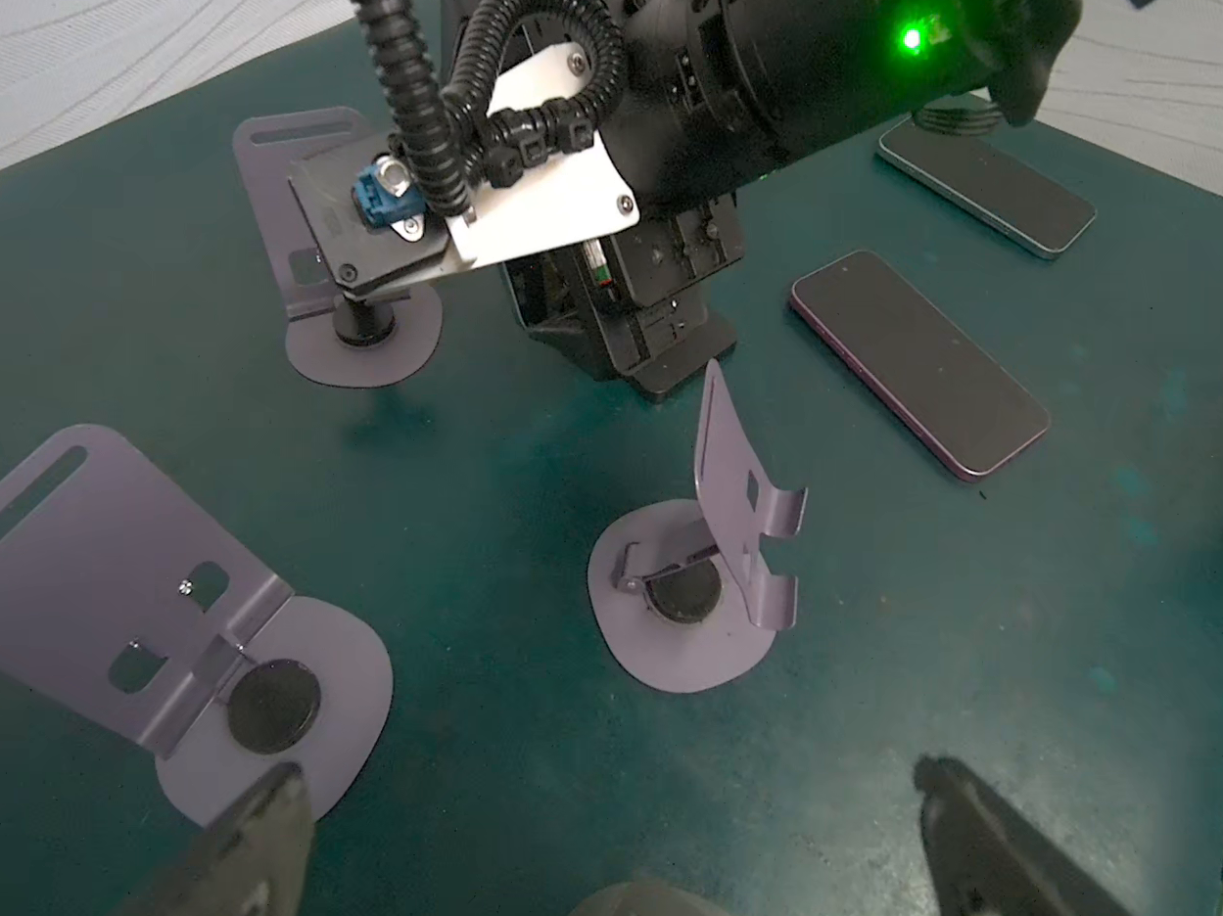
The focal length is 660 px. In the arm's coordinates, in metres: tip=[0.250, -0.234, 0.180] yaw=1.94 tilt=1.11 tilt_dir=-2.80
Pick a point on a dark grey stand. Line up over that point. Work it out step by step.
Dark grey stand: at (67, 583)
Going straight down, the gripper lands at: (578, 895)
Gap right in the picture ≈ -0.142 m
Gap up in the picture ≈ 0.060 m
Picture right, in the arm's axes = (cos(yaw), sin(yaw)) = (cos(1.94), sin(1.94)) = (-0.361, 0.933)
Picture up, in the arm's axes = (-sin(yaw), cos(yaw)) = (-0.933, -0.361)
Move = gap right × picture right + gap up × picture up = -0.142 × (-0.361, 0.933) + 0.060 × (-0.933, -0.361) = (-0.005, -0.154) m
Target = tip + move = (0.250, -0.234) + (-0.005, -0.154) = (0.245, -0.388) m
Length of the move = √((-0.005)² + (-0.154)²) = 0.154 m
Lined up before moving (within 0.02 m)? 0.154 ≥ 0.02, so no
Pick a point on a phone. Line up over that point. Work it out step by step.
Phone: at (973, 416)
Going straight down, the gripper lands at: (578, 895)
Gap right in the picture ≈ 0.208 m
Gap up in the picture ≈ 0.200 m
Picture right, in the arm's axes = (cos(yaw), sin(yaw)) = (cos(1.94), sin(1.94)) = (-0.361, 0.933)
Picture up, in the arm's axes = (-sin(yaw), cos(yaw)) = (-0.933, -0.361)
Move = gap right × picture right + gap up × picture up = 0.208 × (-0.361, 0.933) + 0.200 × (-0.933, -0.361) = (-0.262, 0.122) m
Target = tip + move = (0.250, -0.234) + (-0.262, 0.122) = (-0.012, -0.112) m
Length of the move = √((-0.262)² + 0.122²) = 0.289 m
Lined up before moving (within 0.02 m)? 0.289 ≥ 0.02, so no
